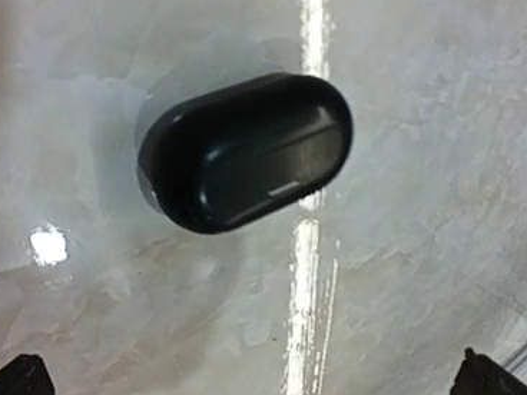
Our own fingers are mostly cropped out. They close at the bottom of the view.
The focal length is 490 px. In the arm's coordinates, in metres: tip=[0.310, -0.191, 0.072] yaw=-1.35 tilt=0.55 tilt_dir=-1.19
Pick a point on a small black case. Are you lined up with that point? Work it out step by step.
Small black case: pixel (245, 149)
Spot straight below the gripper: (135, 241)
Offset right in the image ≈ 0.027 m
Offset up in the image ≈ 0.033 m
Image right, in the arm's axes = (cos(yaw), sin(yaw)) = (cos(-1.35), sin(-1.35)) = (0.219, -0.976)
Image up, in the arm's axes = (-sin(yaw), cos(yaw)) = (0.976, 0.219)
Move = offset right * image right + offset up * image up = 0.027 * (0.219, -0.976) + 0.033 * (0.976, 0.219) = (0.038, -0.019) m
New position = tip + move = (0.310, -0.191) + (0.038, -0.019) = (0.348, -0.210) m
Length of the move = sqrt(0.038^2 + (-0.019)^2) = 0.042 m
Lined up (within 0.02 m)? 0.042 >= 0.02, so no
